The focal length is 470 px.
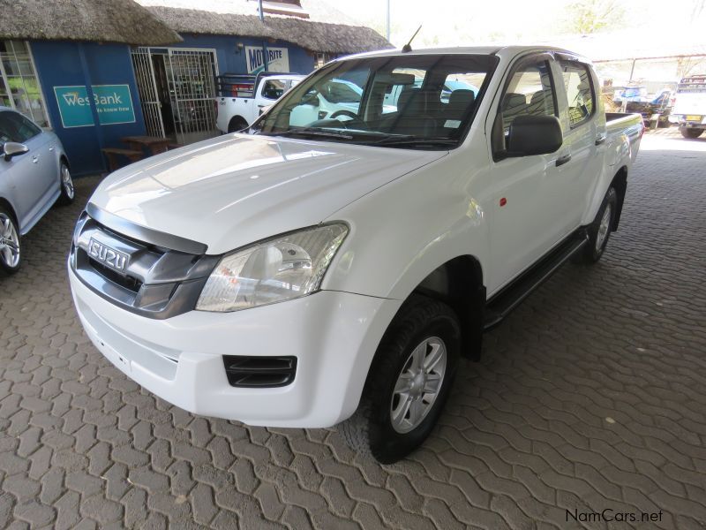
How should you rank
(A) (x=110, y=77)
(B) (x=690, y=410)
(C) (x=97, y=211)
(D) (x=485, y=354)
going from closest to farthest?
1. (C) (x=97, y=211)
2. (B) (x=690, y=410)
3. (D) (x=485, y=354)
4. (A) (x=110, y=77)

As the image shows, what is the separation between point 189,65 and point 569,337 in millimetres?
12555

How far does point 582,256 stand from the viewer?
4629 mm

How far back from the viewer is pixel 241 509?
2.11 metres

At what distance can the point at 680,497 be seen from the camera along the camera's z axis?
2.13m

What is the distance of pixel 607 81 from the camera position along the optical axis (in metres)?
18.5

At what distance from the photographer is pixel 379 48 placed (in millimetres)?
17891

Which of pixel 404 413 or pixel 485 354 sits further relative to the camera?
pixel 485 354

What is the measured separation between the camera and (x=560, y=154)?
303cm

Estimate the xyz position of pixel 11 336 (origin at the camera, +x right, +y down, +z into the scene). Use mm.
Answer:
(-2577, 537, 3553)

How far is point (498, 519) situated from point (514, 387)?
1003mm

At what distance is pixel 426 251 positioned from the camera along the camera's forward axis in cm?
192

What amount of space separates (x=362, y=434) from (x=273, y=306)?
787 millimetres

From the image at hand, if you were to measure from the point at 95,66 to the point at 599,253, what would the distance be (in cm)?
896

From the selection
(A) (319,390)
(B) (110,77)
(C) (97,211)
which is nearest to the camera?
(A) (319,390)

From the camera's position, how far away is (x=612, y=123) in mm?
4211

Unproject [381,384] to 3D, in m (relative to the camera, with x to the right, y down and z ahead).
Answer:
(0.12, 0.49, 1.92)

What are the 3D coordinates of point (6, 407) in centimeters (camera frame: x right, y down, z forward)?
(-204, 84, 277)

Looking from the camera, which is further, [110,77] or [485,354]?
[110,77]

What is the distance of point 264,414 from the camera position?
180 centimetres

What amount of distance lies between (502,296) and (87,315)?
2.24 metres

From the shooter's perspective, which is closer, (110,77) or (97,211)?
(97,211)

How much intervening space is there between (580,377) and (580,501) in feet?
3.37
